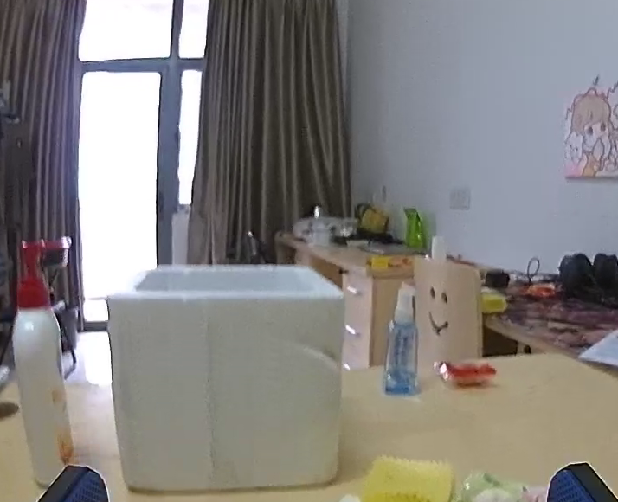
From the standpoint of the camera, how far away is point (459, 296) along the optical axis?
1.189m

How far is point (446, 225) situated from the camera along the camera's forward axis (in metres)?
2.509

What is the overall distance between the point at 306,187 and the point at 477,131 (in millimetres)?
1876

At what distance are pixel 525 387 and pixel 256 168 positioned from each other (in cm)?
335.8

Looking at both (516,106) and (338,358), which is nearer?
(338,358)

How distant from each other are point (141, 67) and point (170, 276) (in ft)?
12.257

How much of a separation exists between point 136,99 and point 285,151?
1.212 metres

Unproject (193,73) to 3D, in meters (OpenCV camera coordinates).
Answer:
(-0.882, -1.375, 3.872)

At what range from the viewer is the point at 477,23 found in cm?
218.7

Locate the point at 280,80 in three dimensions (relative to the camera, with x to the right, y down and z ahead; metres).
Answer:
(-0.213, -1.281, 3.845)

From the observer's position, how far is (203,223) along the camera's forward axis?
3808 mm

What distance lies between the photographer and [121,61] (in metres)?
3.732

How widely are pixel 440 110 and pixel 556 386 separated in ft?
7.004

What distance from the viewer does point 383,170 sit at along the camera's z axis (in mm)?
3337

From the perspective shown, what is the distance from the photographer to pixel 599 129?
4.874 ft

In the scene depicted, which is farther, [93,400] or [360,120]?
[360,120]

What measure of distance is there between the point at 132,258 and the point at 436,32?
265.8cm

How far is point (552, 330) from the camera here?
3.219 ft

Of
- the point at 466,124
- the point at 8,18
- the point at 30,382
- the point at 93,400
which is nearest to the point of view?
the point at 30,382

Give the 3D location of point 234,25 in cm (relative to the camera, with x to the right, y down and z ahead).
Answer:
(-55.7, -170.2, 373.3)

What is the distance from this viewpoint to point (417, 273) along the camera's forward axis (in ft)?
4.706

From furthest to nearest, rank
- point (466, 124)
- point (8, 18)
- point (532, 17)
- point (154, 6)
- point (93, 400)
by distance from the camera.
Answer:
point (154, 6) → point (8, 18) → point (466, 124) → point (532, 17) → point (93, 400)
